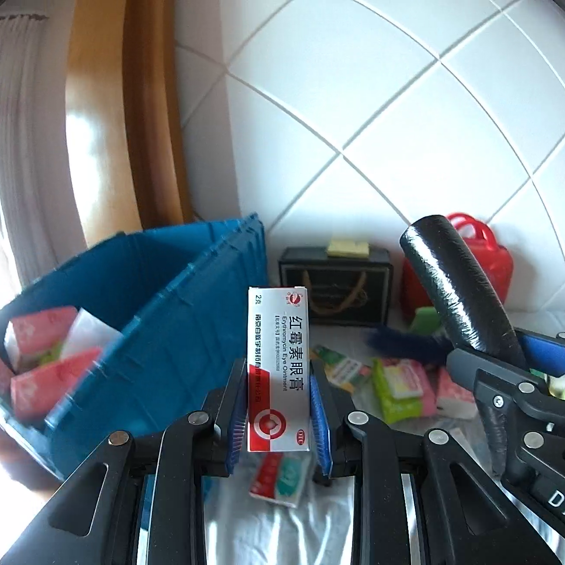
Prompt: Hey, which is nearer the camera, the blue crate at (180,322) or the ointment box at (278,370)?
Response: The nearer one is the ointment box.

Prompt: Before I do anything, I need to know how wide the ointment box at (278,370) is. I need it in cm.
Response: Best guess: 2.5 cm.

